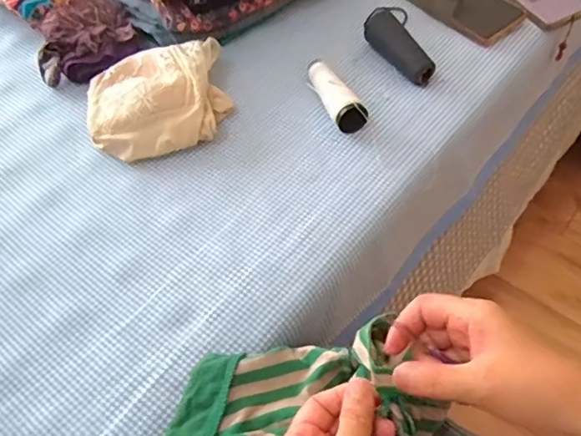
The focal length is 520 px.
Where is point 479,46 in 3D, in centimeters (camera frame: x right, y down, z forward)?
(23.4, -21.3, 64.8)

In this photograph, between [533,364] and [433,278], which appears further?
[433,278]

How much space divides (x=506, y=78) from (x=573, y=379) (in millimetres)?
439

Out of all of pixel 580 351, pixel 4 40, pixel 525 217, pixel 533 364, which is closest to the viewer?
pixel 533 364

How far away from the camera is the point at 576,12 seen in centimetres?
66.8

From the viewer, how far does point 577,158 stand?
1150 mm

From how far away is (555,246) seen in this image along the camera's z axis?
1037 mm

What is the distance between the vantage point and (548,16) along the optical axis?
678 mm

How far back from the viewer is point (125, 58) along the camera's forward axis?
2.080ft

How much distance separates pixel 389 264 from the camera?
0.581m

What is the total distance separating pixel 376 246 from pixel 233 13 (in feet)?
1.156

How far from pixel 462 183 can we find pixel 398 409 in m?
0.362

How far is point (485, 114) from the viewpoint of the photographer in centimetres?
62.0

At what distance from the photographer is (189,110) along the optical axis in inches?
22.29

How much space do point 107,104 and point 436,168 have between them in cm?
37.3

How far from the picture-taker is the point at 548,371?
30.4 centimetres

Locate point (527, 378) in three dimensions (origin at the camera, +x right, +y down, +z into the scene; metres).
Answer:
(0.138, 0.094, 0.304)

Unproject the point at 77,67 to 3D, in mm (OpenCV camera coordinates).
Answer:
(-260, -183, 637)

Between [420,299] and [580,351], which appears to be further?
[580,351]

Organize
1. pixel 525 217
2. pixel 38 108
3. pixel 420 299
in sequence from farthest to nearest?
pixel 525 217 → pixel 38 108 → pixel 420 299

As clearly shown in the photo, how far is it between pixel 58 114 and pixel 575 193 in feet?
3.280

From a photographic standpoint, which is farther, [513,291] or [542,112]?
[513,291]

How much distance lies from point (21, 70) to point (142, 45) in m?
0.159
